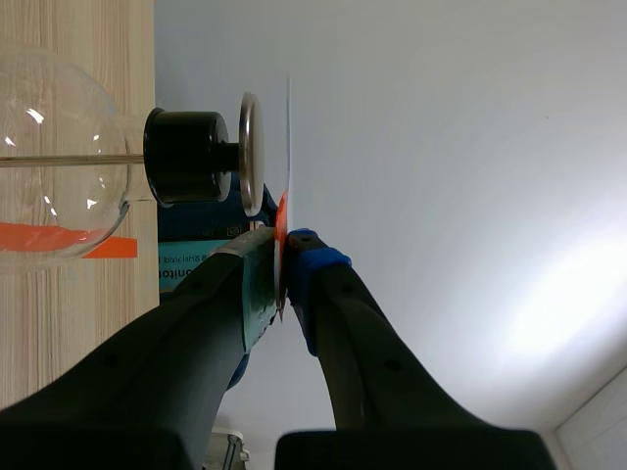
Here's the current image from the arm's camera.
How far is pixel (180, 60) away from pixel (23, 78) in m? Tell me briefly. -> roughly 0.729 m
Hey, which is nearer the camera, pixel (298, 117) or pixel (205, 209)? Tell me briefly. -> Looks like pixel (205, 209).
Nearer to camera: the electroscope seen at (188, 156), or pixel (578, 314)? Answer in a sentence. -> That's the electroscope seen at (188, 156).
